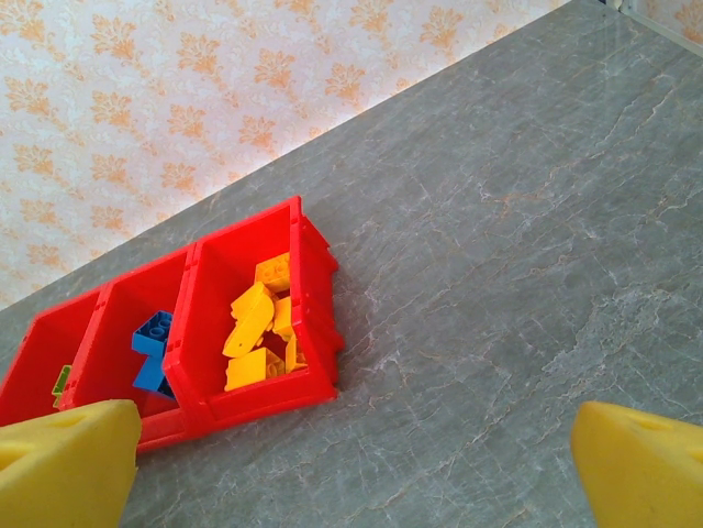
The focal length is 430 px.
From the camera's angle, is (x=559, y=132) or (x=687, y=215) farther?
(x=559, y=132)

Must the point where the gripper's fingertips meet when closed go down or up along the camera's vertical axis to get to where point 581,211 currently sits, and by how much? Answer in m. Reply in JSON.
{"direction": "up", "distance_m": 0.075}

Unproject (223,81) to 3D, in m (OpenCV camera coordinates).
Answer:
(-0.174, -0.234, 0.561)

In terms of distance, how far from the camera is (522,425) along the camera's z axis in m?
0.278

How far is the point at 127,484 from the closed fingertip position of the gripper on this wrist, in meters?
0.050

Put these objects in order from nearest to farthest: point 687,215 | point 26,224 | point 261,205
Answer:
1. point 687,215
2. point 261,205
3. point 26,224

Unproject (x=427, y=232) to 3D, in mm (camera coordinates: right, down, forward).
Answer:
(68, -27, 409)

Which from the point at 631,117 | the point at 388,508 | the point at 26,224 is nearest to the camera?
the point at 388,508

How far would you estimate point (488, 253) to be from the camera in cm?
36.5

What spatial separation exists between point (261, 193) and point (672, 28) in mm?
529

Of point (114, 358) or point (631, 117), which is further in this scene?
point (114, 358)

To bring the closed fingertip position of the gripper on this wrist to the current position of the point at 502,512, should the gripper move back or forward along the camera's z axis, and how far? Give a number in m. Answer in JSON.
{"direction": "forward", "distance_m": 0.162}

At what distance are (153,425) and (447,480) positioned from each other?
24.5 cm

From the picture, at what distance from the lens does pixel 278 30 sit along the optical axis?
0.527m

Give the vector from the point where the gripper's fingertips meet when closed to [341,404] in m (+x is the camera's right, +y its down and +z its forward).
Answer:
(-0.012, 0.080, 0.251)

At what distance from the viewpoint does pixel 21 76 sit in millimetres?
520

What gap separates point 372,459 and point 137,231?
0.552 m

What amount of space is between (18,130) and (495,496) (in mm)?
689

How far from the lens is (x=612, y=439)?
81mm

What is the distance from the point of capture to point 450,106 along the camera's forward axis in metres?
0.508

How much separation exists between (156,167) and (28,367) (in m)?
0.310

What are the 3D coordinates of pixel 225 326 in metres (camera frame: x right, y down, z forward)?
(-0.123, 0.062, 0.405)

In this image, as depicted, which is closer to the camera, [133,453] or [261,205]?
[133,453]

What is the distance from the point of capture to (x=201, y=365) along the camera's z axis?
357mm

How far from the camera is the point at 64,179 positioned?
0.621m

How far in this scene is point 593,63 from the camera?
44.3cm
